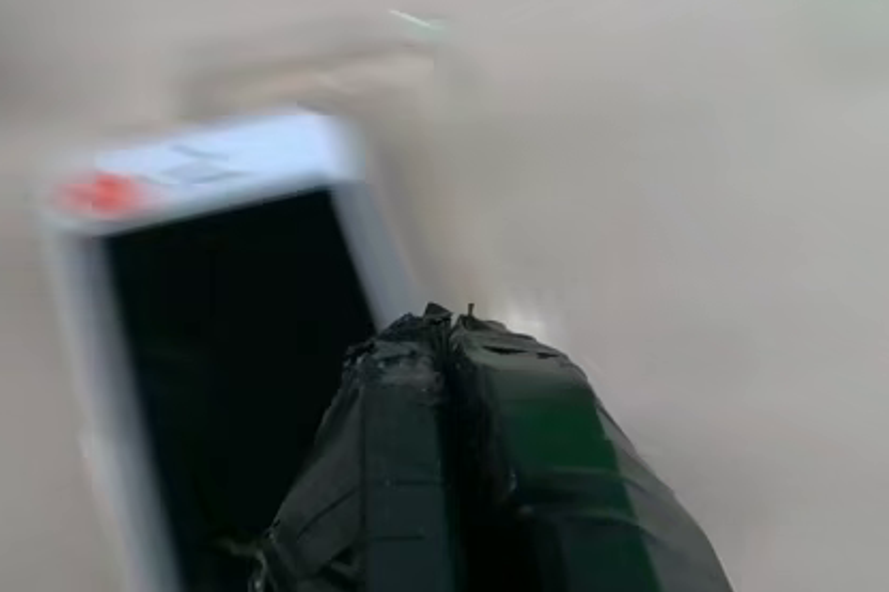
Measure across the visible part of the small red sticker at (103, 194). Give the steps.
True size ~ 1.5 cm
Edge pixels: (60, 194), (142, 194)
Size in pixels = 142 - 60 = 82 px
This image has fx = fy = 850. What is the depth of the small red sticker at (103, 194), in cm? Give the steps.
Distance from the camera = focal length * true size / size in pixels = 850 * 1.5 / 82 = 15.5 cm
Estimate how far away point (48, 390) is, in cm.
14.0
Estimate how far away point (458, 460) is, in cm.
7.0
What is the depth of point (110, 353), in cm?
14.2
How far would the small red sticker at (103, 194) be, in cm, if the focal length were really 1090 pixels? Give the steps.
Distance from the camera = focal length * true size / size in pixels = 1090 * 1.5 / 82 = 19.9 cm
